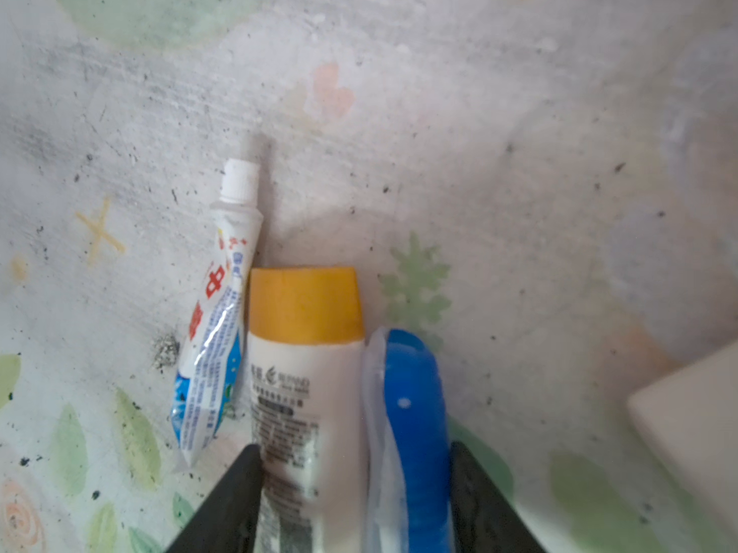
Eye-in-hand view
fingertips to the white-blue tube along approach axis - 1.2 inches
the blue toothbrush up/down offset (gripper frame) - up: 0.9 inches
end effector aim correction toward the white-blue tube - left: 1.8 inches / up: 0.8 inches
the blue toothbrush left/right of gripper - right
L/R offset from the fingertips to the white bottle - left: 0.5 inches
